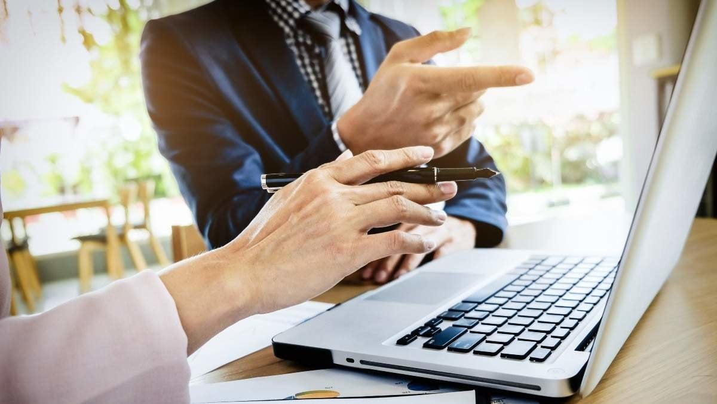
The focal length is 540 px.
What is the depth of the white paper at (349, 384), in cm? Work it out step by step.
Opposite edges: (190, 389), (472, 391)
True span ≈ 20.2 cm
Apparent span = √((472 − 190)² + (391 − 389)²) = 282 px
Depth = focal length × true span ÷ apparent span = 540 × 20.2 ÷ 282 = 38.7 cm
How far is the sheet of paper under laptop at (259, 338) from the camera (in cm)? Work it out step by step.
Opposite edges: (190, 370), (331, 303)
True span ≈ 15.7 cm
Apparent span = √((331 − 190)² + (370 − 303)²) = 156 px
Depth = focal length × true span ÷ apparent span = 540 × 15.7 ÷ 156 = 54.3 cm
